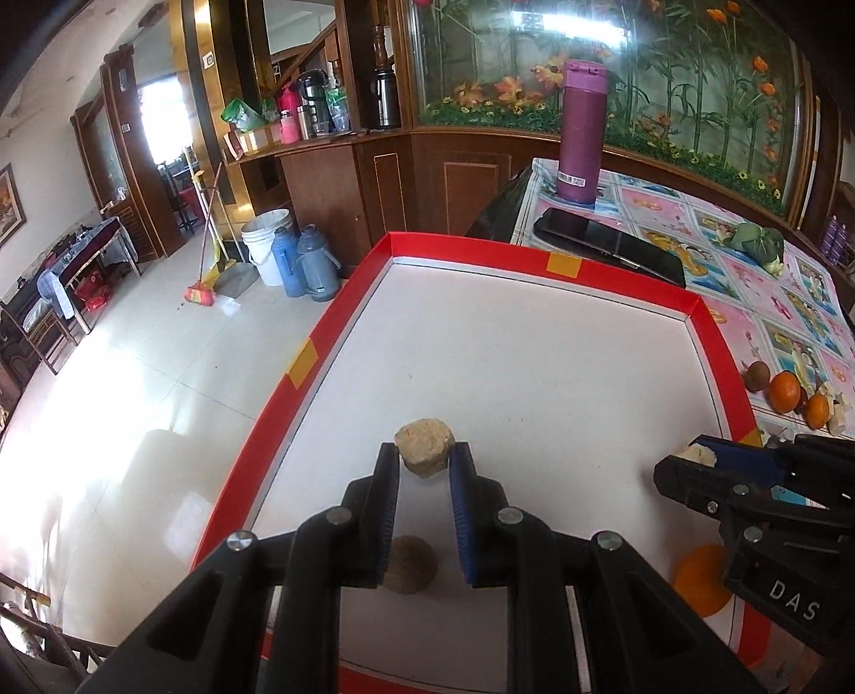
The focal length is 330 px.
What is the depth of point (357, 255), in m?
1.49
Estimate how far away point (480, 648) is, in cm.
8.9
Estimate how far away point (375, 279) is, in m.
0.22
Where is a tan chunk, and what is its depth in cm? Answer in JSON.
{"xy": [426, 442], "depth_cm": 11.9}
